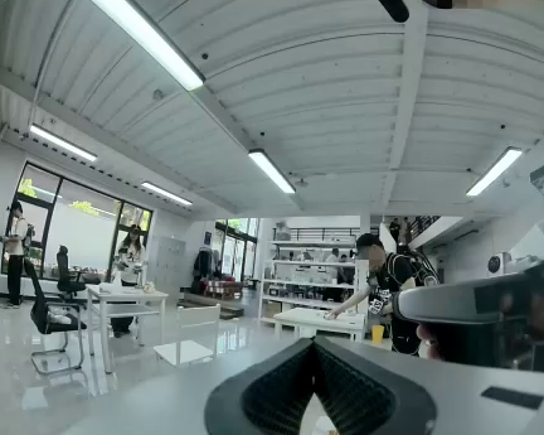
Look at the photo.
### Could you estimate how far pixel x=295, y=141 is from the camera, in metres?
2.49 meters

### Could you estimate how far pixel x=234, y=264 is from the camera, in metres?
5.73 meters

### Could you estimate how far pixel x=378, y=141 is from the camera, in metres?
2.14 meters

